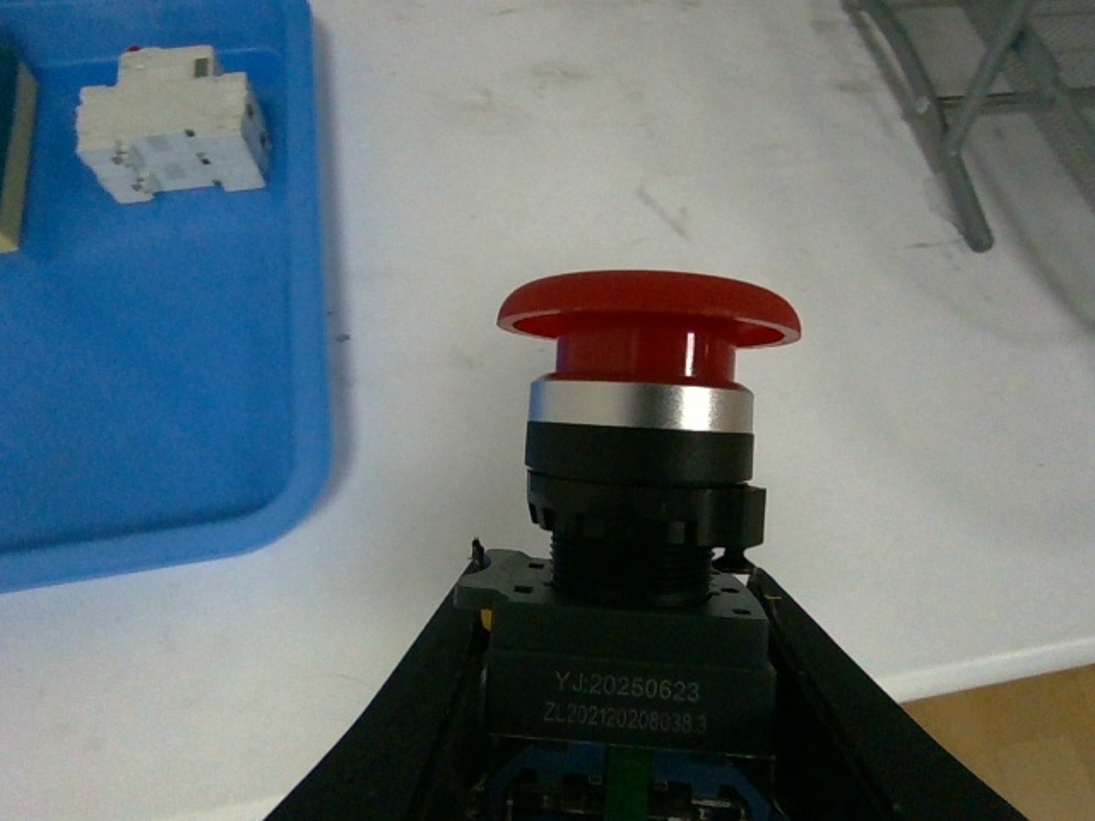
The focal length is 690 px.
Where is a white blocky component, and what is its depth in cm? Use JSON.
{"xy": [180, 124], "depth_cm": 30.7}
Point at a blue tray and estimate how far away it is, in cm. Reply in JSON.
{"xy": [165, 423], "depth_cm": 28.9}
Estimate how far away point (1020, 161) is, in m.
0.39
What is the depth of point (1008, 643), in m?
0.27
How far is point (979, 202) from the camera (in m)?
0.37
